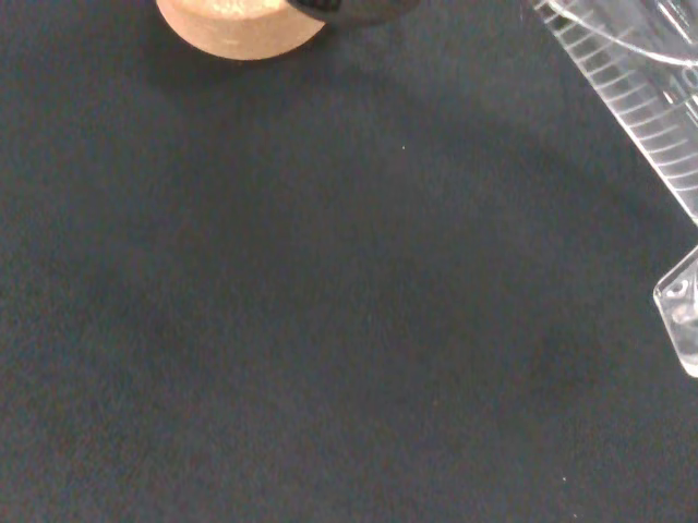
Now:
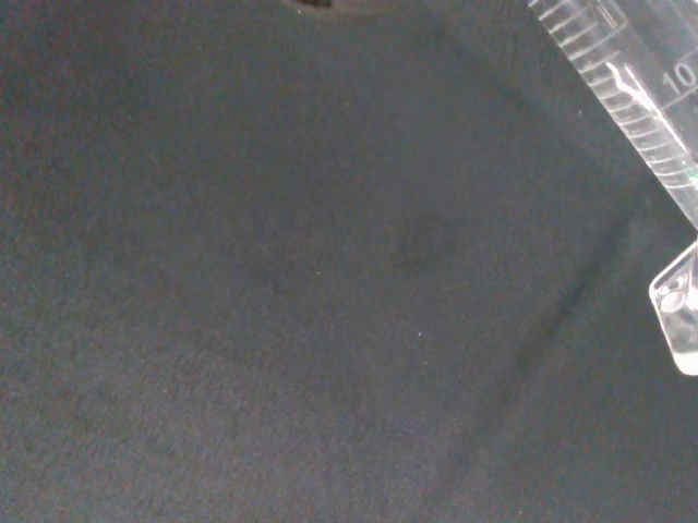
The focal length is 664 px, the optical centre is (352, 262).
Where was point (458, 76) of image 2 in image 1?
[572, 193]
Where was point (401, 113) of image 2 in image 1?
[514, 232]
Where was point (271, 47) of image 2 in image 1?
[377, 180]
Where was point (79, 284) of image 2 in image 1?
[190, 418]
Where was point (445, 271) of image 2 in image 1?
[585, 401]
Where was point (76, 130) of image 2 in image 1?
[198, 266]
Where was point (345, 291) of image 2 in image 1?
[468, 424]
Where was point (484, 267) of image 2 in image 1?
[633, 396]
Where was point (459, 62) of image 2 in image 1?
[571, 179]
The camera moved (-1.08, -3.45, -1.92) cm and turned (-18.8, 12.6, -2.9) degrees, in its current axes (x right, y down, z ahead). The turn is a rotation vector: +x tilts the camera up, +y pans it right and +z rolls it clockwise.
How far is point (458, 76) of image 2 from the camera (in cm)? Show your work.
In image 1: (572, 193)
Lens distortion: small
Corrected for the turn = (572, 193) rotated by (18.8, -12.6, 2.9) degrees = (439, -26)
Shift in y = -26 − 76 = -102 px
Pixels from centre = -26 − 262 = -288 px
Depth = (focal length × move down − pixels from centre × move ahead) / shift = (664 × (-3.45) − (-288) × (-1.92)) / (-102) = (-2290.8 − 552.96) / (-102) = -2843.76 / (-102) = 27.9 cm
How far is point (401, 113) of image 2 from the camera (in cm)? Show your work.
In image 1: (514, 232)
Lens distortion: small
Corrected for the turn = (514, 232) rotated by (18.8, -12.6, 2.9) degrees = (377, 11)
Shift in y = 11 − 113 = -102 px
Pixels from centre = 11 − 262 = -251 px
Depth = (focal length × move down − pixels from centre × move ahead) / shift = (664 × (-3.45) − (-251) × (-1.92)) / (-102) = (-2290.8 − 481.92) / (-102) = -2772.72 / (-102) = 27.2 cm
